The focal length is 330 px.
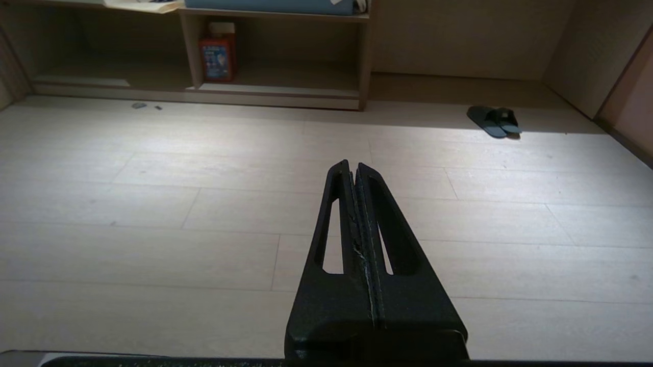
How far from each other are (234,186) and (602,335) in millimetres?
1104

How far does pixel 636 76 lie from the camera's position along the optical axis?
1.45 m

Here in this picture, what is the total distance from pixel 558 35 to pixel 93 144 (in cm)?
244.3

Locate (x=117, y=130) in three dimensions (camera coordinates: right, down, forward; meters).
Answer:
(-0.897, -0.223, 1.374)

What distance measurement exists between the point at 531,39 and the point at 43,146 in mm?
2474

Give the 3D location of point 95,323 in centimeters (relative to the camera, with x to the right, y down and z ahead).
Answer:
(-53.4, 31.9, 73.7)

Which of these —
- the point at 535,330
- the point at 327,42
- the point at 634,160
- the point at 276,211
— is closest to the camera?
the point at 535,330

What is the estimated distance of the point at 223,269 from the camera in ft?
2.87

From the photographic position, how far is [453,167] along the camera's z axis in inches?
51.18

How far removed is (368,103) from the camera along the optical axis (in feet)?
5.57

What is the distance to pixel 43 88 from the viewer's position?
1557 mm

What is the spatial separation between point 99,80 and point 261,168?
1.04m

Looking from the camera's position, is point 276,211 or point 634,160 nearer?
point 276,211

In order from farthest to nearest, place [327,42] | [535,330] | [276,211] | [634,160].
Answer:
[327,42] > [634,160] > [276,211] > [535,330]

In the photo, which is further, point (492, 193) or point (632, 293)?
point (492, 193)

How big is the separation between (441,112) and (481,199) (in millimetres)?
661

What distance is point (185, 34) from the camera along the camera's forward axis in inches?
55.51

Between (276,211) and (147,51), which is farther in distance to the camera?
(147,51)

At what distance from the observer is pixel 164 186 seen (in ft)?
3.66

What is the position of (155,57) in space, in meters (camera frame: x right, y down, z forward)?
(-0.976, -0.703, 1.823)

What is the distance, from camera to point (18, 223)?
957 mm

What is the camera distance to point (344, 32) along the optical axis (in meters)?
1.85

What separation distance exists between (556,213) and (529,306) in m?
0.44
